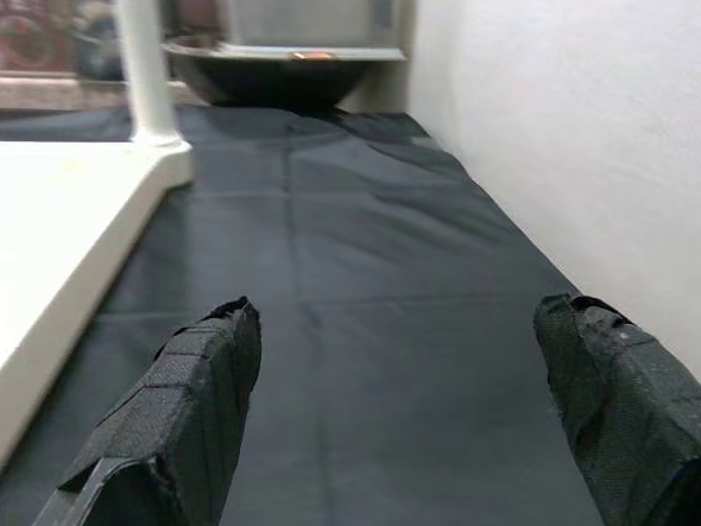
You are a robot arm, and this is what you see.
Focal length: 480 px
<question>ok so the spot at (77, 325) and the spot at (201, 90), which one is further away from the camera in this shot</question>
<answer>The spot at (201, 90)</answer>
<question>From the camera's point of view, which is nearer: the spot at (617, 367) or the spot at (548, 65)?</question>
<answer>The spot at (617, 367)</answer>
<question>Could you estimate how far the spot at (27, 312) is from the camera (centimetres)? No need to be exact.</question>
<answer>24 centimetres</answer>
